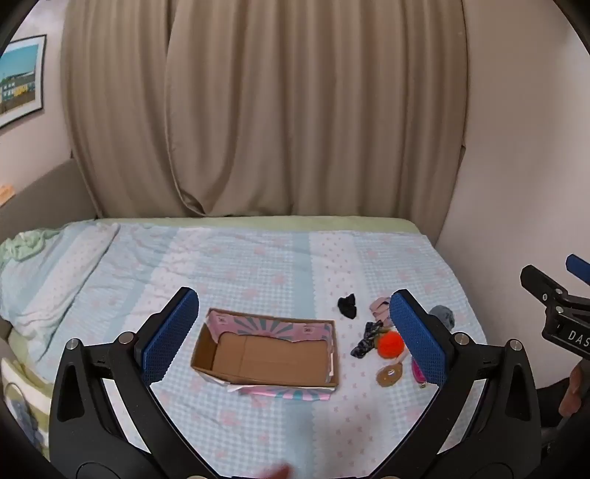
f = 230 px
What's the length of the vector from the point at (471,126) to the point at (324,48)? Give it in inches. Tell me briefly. Best guess: 27.2 inches.
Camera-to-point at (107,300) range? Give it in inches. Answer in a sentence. The point at (107,300) sits about 23.0 inches away.
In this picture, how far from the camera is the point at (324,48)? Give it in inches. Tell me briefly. Depth: 26.9 inches.
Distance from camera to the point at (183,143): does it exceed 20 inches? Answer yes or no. Yes.
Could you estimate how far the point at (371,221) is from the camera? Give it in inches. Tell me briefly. Roughly 41.3 inches.
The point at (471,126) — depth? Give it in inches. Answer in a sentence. Its depth is about 26.5 inches.
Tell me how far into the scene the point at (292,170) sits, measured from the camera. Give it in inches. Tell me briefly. About 39.4 inches.
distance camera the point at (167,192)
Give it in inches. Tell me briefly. 38.6 inches, roughly.
